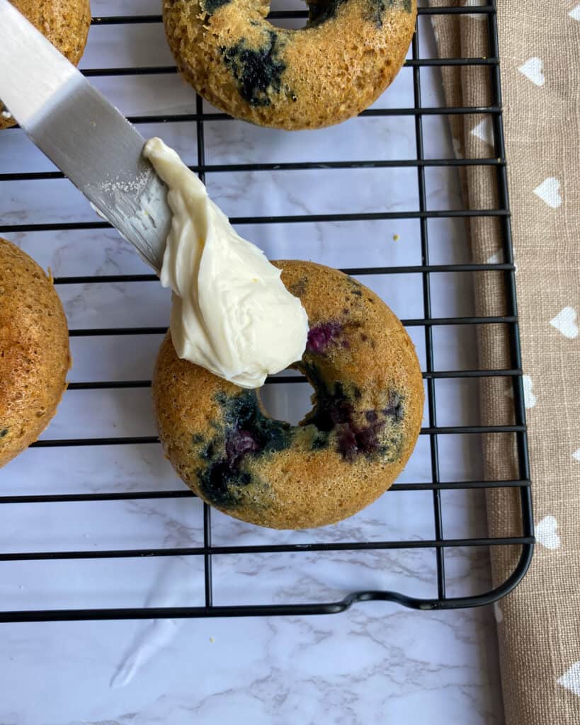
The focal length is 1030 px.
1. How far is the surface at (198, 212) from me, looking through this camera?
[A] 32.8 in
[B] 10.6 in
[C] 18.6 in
B
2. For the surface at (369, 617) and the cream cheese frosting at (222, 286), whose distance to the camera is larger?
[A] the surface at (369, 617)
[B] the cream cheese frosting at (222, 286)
A
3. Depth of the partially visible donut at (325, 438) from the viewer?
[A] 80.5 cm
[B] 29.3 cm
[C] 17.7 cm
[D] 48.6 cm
B
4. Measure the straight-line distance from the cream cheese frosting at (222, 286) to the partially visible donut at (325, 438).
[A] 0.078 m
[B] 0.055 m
B
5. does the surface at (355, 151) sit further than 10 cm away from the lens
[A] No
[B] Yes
B
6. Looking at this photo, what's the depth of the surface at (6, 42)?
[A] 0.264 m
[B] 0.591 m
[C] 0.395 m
A
